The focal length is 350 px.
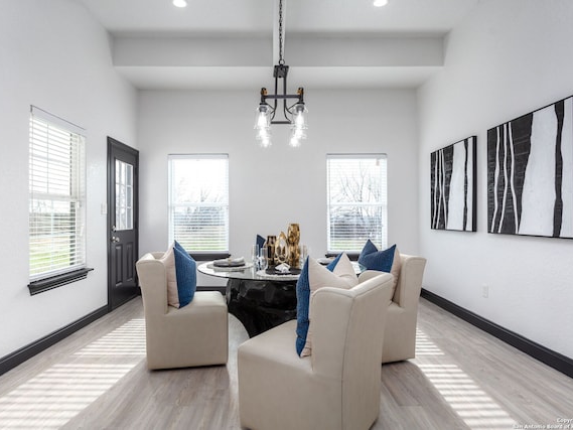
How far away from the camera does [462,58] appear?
12.9 ft

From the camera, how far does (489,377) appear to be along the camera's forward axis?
246 cm

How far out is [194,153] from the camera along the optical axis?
196 inches

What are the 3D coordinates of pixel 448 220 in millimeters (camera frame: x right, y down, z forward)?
(1913, 59, 4184)

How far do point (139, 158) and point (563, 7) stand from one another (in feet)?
15.8

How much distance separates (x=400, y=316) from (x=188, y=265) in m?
1.64

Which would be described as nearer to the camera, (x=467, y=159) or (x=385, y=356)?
(x=385, y=356)

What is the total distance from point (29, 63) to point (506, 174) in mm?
4145

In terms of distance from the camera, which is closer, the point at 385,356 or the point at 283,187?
the point at 385,356

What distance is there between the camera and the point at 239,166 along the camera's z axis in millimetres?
4998

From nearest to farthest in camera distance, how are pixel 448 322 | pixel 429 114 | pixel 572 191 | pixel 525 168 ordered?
pixel 572 191 < pixel 525 168 < pixel 448 322 < pixel 429 114

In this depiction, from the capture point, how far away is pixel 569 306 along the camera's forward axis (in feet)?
8.31

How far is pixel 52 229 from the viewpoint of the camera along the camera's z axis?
314 centimetres

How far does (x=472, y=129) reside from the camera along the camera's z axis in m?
3.74

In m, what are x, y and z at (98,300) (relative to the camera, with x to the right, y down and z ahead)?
(-2.09, 0.95, 3.82)

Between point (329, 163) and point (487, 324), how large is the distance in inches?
110

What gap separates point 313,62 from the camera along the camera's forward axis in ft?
14.0

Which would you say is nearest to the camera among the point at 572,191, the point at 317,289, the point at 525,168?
the point at 317,289

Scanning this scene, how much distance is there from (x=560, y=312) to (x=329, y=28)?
3.57 meters

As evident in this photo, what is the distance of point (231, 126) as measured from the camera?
197 inches

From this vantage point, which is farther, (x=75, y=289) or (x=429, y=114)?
(x=429, y=114)

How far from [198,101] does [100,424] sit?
13.7 feet

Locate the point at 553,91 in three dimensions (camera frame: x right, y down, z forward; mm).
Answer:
(2007, -933, 2688)
